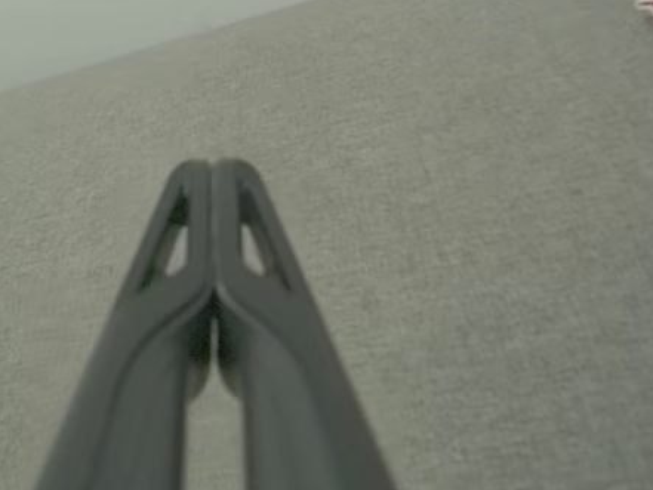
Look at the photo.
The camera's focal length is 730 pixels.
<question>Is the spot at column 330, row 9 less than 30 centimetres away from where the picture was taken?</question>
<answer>nope</answer>
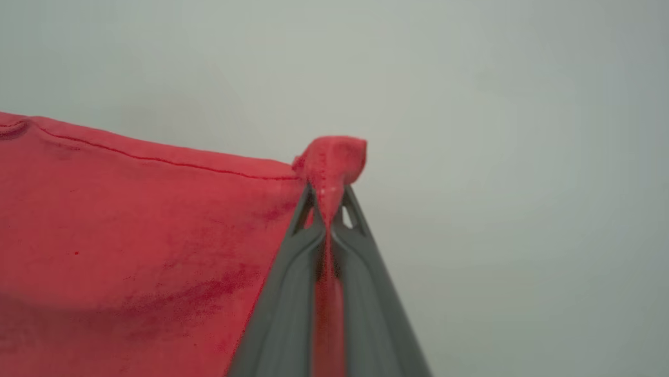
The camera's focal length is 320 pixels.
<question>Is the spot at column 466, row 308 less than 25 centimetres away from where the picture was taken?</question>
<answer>nope</answer>
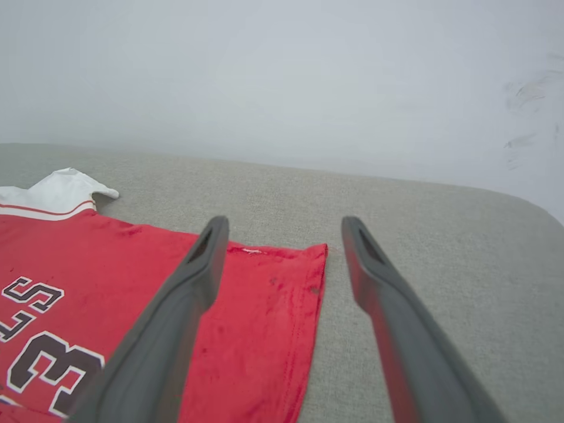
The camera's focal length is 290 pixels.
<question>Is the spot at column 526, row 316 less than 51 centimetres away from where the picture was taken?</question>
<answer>yep</answer>
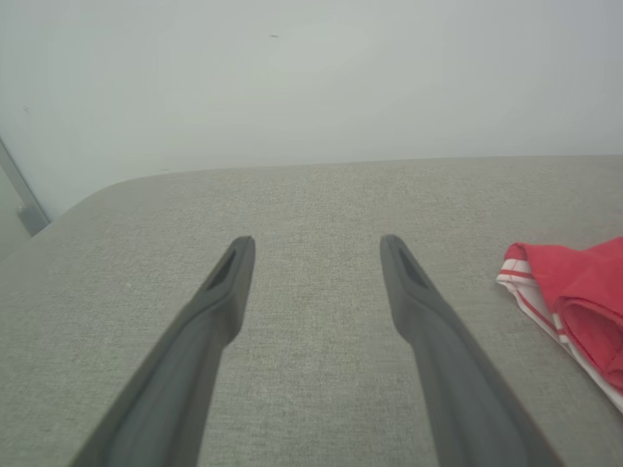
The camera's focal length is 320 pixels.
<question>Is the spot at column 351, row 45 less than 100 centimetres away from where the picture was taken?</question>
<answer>yep</answer>
